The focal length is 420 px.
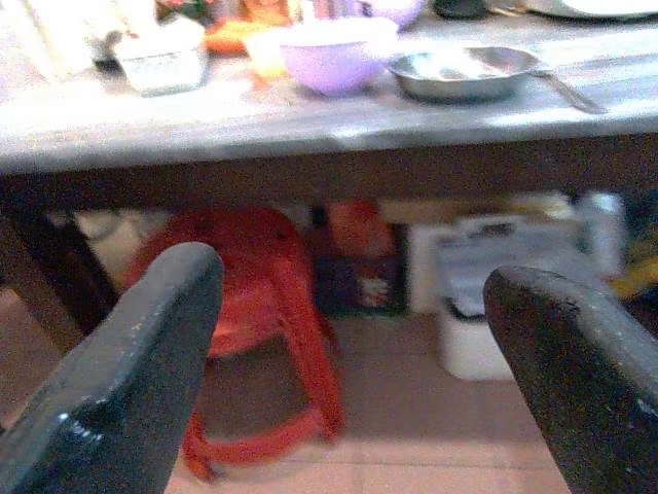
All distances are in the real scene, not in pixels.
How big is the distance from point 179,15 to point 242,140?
525mm

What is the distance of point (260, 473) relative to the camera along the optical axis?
0.85 meters

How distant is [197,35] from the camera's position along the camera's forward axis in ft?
1.96

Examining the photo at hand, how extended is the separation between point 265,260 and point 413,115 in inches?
13.71

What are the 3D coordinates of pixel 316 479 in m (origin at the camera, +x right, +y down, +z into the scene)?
(-0.036, 0.469, 0.829)

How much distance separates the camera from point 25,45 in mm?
934

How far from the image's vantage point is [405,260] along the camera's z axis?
3.485 ft

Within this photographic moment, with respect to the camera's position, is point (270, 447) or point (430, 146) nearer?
point (430, 146)

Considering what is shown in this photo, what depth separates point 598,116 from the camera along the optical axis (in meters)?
0.36

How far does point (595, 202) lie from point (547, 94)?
2.347ft

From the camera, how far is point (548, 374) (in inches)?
3.05

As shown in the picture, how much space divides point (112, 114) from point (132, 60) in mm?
75

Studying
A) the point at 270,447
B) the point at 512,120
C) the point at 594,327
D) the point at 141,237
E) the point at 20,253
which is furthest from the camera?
the point at 141,237

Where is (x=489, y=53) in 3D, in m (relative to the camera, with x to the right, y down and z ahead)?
(0.178, -0.220, 0.473)

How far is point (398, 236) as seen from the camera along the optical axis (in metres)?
1.04

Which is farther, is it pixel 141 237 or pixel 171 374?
pixel 141 237

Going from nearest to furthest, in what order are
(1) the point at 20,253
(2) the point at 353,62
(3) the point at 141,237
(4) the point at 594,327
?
(4) the point at 594,327 → (2) the point at 353,62 → (1) the point at 20,253 → (3) the point at 141,237

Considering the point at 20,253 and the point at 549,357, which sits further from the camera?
the point at 20,253

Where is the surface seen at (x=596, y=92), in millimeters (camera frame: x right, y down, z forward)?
(257, -150, 405)

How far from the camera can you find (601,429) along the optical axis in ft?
0.21

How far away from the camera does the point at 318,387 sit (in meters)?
0.77

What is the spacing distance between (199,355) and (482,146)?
1.160ft

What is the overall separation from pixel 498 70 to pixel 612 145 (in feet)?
0.51
